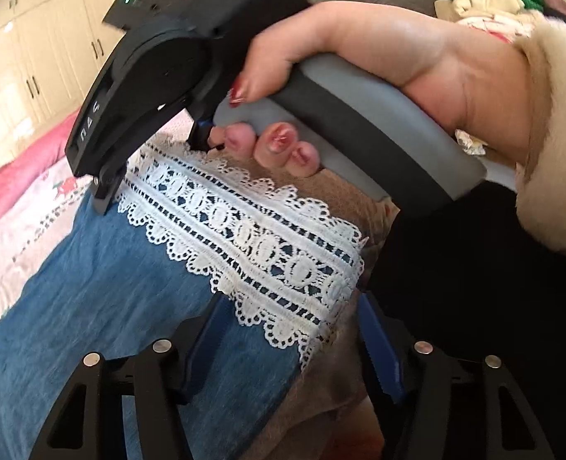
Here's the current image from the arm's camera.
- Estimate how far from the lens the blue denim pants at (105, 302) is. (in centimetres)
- 13 cm
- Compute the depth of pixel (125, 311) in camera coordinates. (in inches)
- 5 in
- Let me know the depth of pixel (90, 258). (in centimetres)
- 15 cm
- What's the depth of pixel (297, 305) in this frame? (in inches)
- 5 in
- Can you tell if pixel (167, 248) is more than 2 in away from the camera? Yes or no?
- Yes
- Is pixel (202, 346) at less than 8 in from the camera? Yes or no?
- Yes
